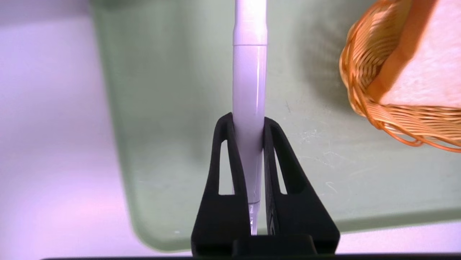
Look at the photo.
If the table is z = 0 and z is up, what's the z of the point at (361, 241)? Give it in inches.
0.0 inches
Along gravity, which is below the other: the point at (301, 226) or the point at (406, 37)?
The point at (406, 37)
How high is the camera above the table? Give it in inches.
8.6 inches
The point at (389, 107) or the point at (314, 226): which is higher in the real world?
The point at (314, 226)
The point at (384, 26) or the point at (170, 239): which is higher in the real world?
The point at (384, 26)
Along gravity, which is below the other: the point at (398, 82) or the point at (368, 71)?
The point at (368, 71)
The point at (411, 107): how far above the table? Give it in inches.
1.3 inches
